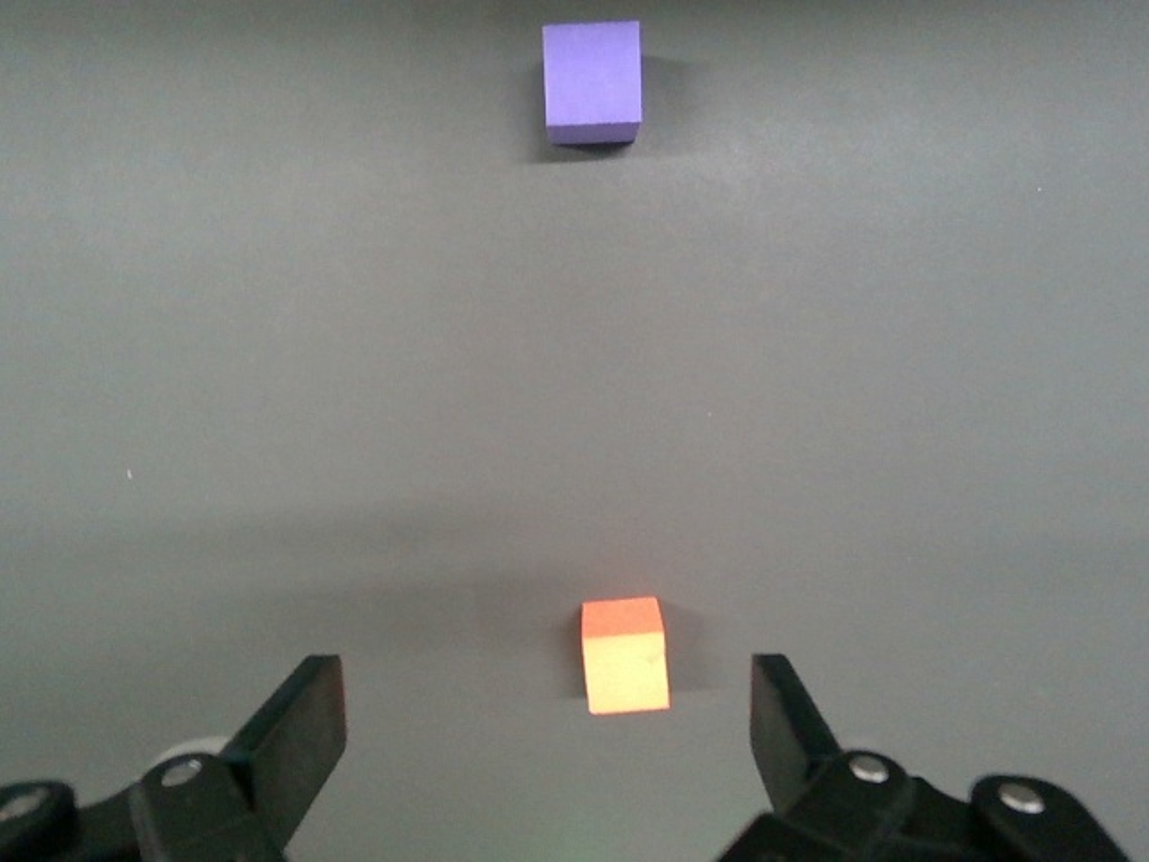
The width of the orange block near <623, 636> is 60 mm.
